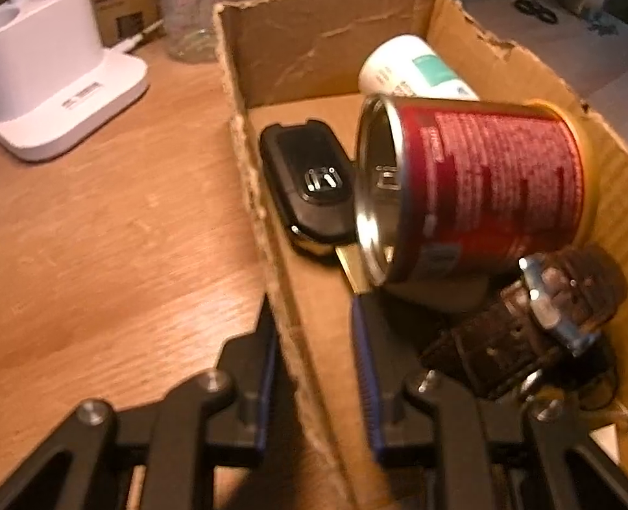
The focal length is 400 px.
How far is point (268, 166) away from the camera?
0.517 feet

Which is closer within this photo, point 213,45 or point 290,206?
point 290,206

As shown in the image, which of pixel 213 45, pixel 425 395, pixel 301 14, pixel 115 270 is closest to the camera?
pixel 425 395

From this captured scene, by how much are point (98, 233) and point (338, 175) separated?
0.11m

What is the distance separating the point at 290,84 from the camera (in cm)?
20.0

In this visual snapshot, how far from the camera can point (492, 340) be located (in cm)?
8.9

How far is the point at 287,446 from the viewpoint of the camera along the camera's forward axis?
0.12 metres

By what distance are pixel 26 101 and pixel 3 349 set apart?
0.490 feet

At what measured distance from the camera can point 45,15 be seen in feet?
0.52

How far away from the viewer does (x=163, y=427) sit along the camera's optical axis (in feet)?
0.22

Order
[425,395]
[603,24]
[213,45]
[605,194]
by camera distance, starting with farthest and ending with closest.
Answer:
[603,24], [213,45], [605,194], [425,395]

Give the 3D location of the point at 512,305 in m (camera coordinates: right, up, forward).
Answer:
(0.046, -0.013, 0.085)

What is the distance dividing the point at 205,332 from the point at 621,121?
13.38 inches

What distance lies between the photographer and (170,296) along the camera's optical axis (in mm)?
145

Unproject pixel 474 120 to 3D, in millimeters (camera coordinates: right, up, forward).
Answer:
(41, 33, 91)

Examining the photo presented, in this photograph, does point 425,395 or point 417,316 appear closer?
point 425,395

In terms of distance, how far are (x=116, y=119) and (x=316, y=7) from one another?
0.427 feet

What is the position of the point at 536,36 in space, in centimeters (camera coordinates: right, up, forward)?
(23.3, 21.8, 31.8)

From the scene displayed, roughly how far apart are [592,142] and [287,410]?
145 millimetres

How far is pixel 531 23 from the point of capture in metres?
0.34

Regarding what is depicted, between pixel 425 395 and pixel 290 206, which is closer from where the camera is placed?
pixel 425 395

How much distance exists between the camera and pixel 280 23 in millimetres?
171

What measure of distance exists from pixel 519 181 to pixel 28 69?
0.25 m
